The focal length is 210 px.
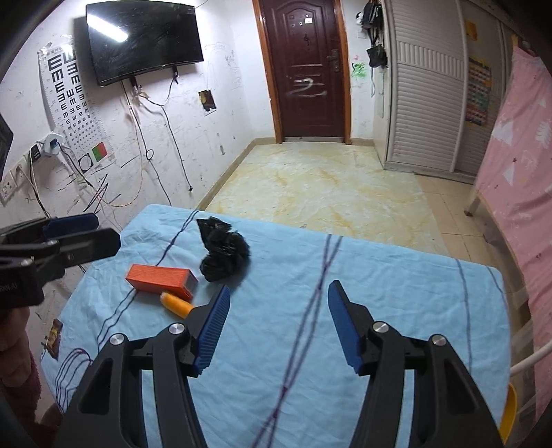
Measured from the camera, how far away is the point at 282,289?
7.91 inches

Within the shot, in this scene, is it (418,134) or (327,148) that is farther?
(327,148)

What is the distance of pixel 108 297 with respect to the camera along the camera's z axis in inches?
8.18

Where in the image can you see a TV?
[141,38]

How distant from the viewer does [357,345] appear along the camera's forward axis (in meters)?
0.069

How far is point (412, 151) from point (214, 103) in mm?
1835

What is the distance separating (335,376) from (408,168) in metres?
2.084

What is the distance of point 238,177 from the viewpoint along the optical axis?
6.359 ft

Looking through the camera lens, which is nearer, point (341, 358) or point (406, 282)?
point (341, 358)

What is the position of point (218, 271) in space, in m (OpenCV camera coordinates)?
(-0.057, 0.035, 0.198)

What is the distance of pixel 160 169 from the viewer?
1.107 m

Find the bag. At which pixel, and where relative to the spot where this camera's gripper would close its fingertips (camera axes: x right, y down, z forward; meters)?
(223, 250), offset (-0.054, -0.022, 0.071)

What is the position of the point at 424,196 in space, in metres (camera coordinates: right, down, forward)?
(1.221, -0.323, 1.430)

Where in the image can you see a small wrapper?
(55, 336)

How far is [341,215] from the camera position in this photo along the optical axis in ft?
4.551

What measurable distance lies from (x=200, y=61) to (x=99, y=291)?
65.98 inches

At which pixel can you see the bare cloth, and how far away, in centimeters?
[380, 293], 18.1 centimeters

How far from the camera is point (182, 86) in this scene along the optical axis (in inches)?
43.37

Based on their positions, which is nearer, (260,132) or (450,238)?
(450,238)

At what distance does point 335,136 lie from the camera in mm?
2271

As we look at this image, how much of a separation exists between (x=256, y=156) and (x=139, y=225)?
2.122 meters
